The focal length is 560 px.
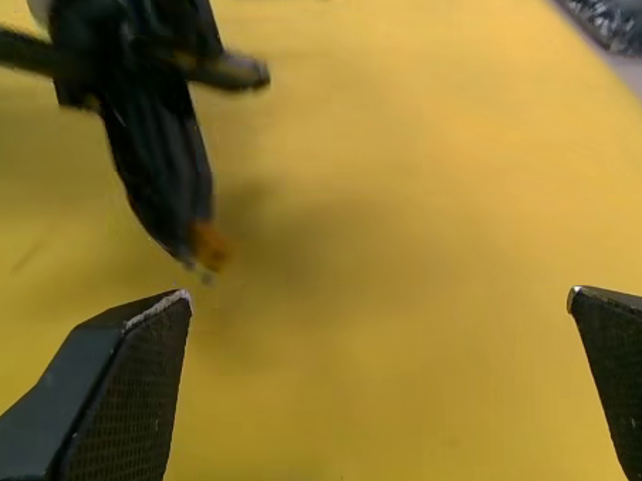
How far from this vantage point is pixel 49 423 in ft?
0.20

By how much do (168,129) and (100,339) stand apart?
13.5 cm

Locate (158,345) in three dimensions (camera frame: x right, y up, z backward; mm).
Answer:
(-25, -16, -87)

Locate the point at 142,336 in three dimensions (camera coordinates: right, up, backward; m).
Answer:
(-0.025, -0.014, -0.080)

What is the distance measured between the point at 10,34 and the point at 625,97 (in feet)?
1.22

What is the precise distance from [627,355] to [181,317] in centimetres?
7.3

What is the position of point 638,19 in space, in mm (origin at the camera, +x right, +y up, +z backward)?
(260, 181, -456)

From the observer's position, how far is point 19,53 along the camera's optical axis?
0.602 feet

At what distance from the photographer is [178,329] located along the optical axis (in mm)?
98

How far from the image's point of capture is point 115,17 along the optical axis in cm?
19.2

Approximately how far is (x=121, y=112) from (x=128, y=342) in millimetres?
139

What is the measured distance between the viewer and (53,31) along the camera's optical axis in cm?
19.6

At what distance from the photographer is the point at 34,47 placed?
0.19 m

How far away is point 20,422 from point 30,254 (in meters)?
0.20

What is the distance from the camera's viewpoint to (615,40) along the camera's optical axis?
0.46 m

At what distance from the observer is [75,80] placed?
19.7cm

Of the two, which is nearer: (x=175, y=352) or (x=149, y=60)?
(x=175, y=352)

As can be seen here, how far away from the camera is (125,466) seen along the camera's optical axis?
0.07 meters

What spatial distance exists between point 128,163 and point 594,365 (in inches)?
6.21
